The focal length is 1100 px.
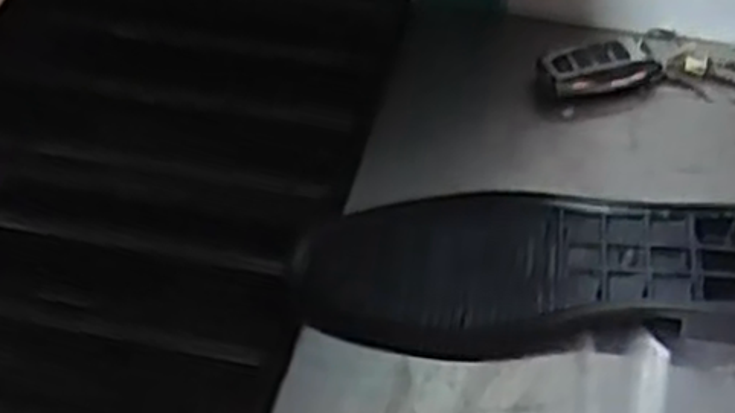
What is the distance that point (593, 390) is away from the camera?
21.82 inches

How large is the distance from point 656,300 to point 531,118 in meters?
0.174

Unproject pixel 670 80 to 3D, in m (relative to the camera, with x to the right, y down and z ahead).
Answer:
(0.195, -0.081, 0.705)

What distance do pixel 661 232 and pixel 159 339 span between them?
0.282 metres

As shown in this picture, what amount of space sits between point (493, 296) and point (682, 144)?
18.0 cm

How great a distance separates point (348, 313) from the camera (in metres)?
0.578

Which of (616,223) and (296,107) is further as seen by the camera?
(296,107)

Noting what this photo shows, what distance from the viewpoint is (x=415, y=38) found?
30.10 inches

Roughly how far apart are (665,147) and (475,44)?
15.0 centimetres

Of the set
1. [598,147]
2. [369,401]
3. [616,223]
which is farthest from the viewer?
[598,147]

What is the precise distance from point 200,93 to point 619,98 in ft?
0.920

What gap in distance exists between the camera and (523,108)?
2.295ft

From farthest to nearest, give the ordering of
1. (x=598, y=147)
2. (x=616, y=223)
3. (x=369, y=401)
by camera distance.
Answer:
1. (x=598, y=147)
2. (x=616, y=223)
3. (x=369, y=401)

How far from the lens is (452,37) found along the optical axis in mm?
752

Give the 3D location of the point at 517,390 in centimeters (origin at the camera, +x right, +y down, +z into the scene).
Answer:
(7.5, 9.2, 55.1)

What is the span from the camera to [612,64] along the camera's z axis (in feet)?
2.265

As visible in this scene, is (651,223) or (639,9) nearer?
(651,223)

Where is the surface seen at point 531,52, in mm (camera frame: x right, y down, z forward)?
(107, -101, 716)

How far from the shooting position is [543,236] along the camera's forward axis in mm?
605

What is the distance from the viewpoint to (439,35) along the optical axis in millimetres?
758

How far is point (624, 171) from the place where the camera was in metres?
0.640

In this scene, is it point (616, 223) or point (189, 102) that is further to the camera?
point (189, 102)

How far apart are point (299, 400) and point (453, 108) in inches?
9.78
